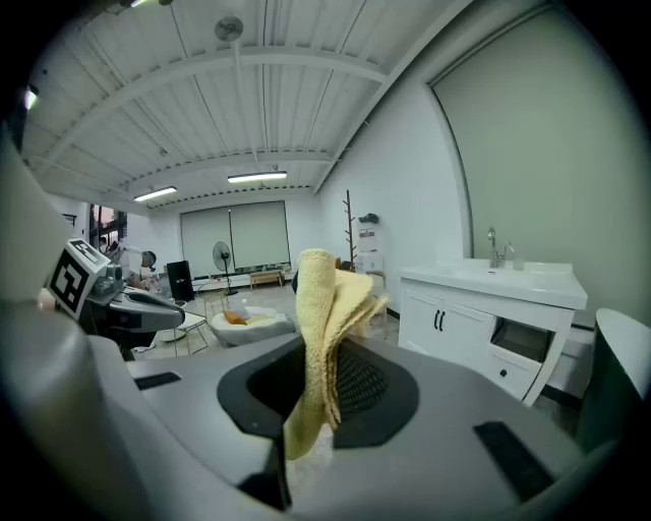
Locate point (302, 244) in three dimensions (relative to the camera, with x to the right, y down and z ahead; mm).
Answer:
(-691, -348, 4549)

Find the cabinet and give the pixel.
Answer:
[478, 325]

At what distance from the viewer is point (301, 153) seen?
276.6cm

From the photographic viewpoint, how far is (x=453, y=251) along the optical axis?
1063 millimetres

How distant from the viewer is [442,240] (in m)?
1.147

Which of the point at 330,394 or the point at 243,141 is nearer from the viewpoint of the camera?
the point at 330,394

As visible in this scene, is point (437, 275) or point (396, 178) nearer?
point (437, 275)

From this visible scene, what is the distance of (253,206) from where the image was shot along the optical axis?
4.203m

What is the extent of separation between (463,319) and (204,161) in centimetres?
406.4

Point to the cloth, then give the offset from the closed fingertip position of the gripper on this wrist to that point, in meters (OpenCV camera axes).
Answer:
(321,327), offset (0.005, -0.010, -0.018)

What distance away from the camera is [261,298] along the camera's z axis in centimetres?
328.4

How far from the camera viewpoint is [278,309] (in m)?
2.627

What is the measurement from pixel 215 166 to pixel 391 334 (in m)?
3.903

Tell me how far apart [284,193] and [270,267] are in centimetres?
224.8

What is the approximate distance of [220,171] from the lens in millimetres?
2779

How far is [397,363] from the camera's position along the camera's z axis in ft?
0.206

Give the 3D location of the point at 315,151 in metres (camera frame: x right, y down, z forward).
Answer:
(-0.205, -2.197, 2.840)

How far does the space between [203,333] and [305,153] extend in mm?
3691

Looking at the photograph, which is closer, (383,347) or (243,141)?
(383,347)
